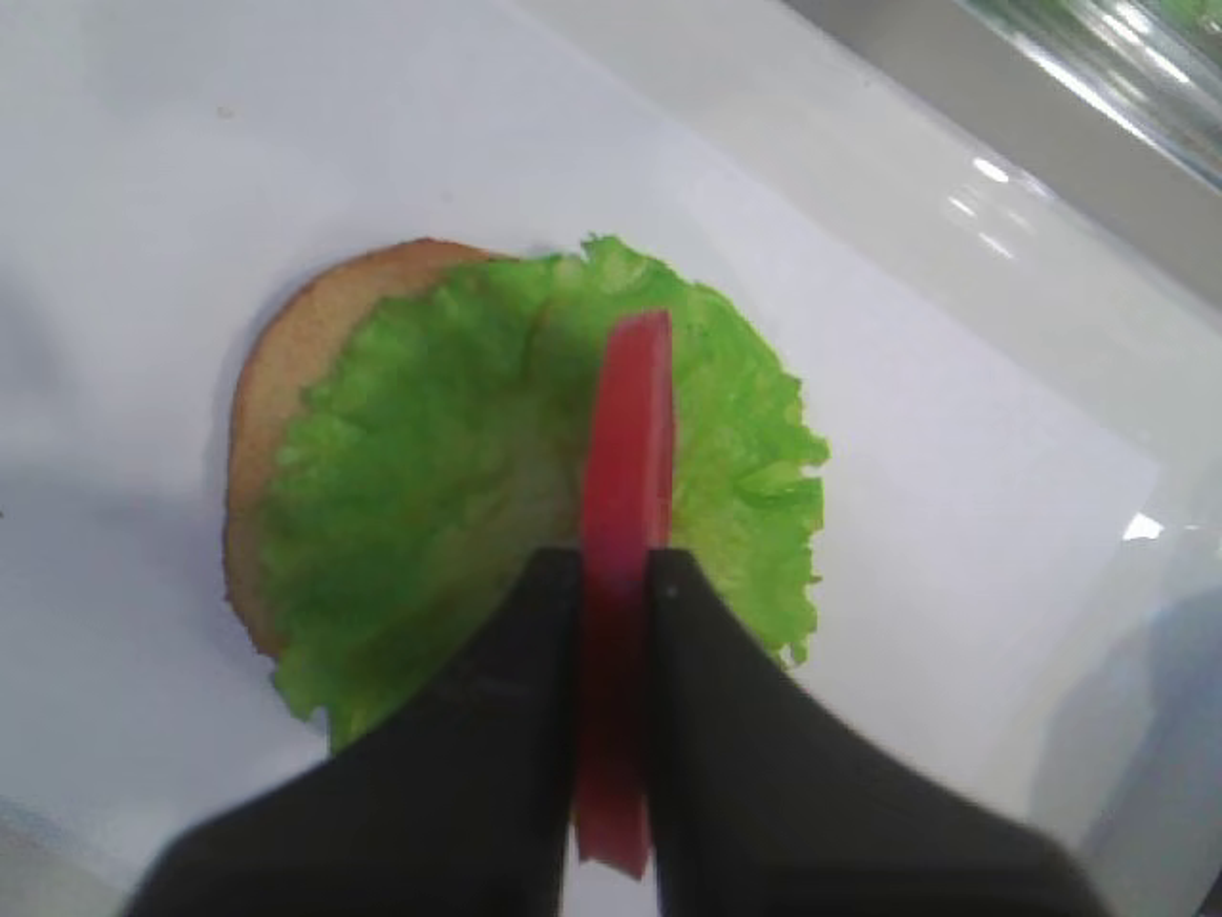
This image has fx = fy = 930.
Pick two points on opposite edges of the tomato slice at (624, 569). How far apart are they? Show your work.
True span ≈ 7.4 cm
Endpoints: (616, 867), (631, 317)
Span in the image = √((631 - 616)² + (867 - 317)²) = 550 px
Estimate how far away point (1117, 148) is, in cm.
20.3
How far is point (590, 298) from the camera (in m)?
0.18
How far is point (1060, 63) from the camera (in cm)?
19.5
